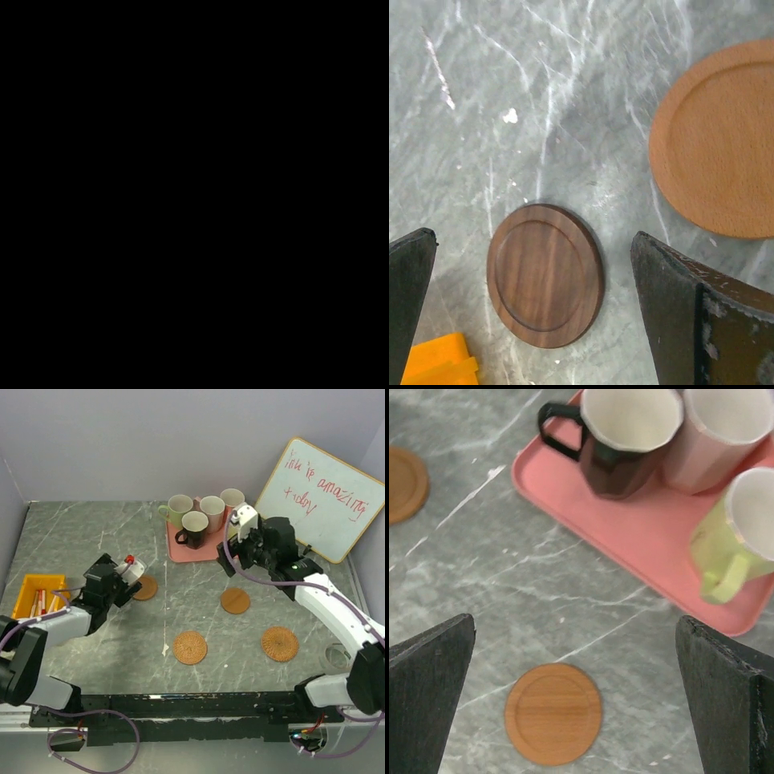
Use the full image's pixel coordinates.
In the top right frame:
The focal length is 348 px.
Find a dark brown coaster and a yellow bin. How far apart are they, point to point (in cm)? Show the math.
Dark brown coaster: at (545, 275), depth ≈ 21.7 cm
Yellow bin: at (443, 364), depth ≈ 23.1 cm
Offset across the image ≈ 9.3 cm
Depth offset = 23.1 - 21.7 = 1.4 cm
Straight-line distance = sqrt(offset across the image^2 + depth offset^2) = sqrt(9.3^2 + 1.4^2) = 9.4 cm
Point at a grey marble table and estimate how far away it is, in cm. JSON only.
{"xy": [446, 120], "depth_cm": 29.1}
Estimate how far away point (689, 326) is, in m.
0.090
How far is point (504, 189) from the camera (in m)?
0.248
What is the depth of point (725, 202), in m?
0.160
